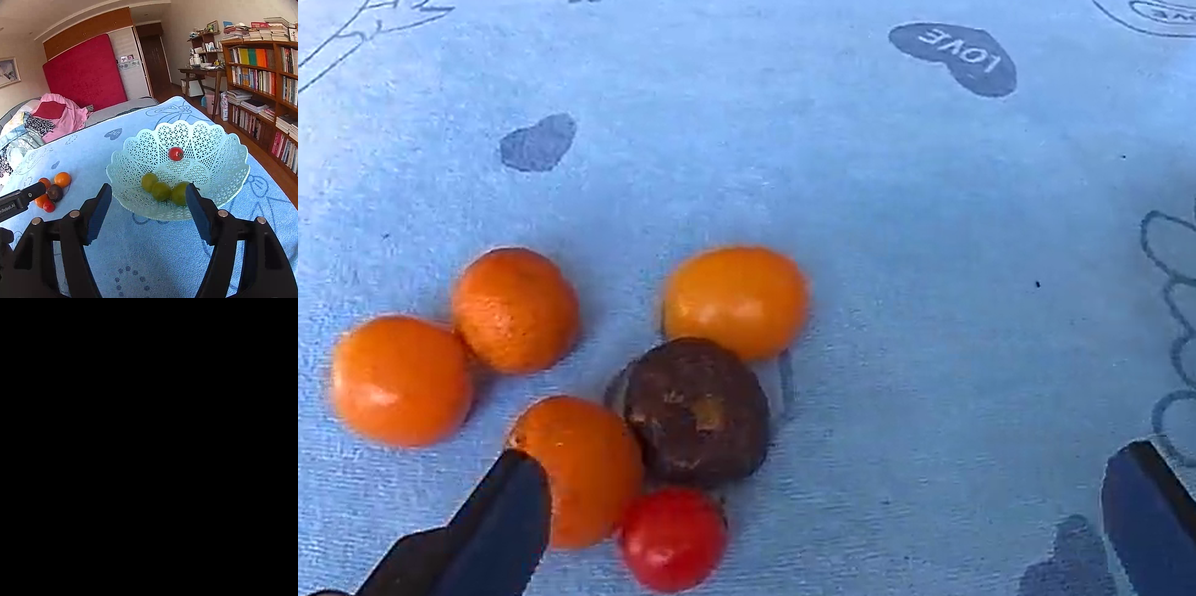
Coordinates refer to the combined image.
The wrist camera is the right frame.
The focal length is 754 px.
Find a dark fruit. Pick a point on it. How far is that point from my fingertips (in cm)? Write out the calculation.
Where the fingertips would meet: at (824, 442), depth ≈ 13.1 cm
Dark fruit: at (695, 412), depth ≈ 18.9 cm
Ahead = object depth - fingertip depth = 18.9 - 13.1 = 5.8 cm
Right of the fingertips ≈ -3.4 cm
Down from the fingertips ≈ 0.8 cm
Straight-line distance = √(ahead² + right² + down²) = √(5.8² + (-3.4)² + 0.8²) = 6.8 cm
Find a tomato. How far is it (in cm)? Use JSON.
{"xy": [673, 540], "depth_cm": 16.5}
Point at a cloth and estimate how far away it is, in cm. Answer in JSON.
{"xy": [835, 129], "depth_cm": 31.9}
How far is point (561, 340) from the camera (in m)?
0.206
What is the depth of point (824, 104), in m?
0.331
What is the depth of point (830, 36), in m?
0.376
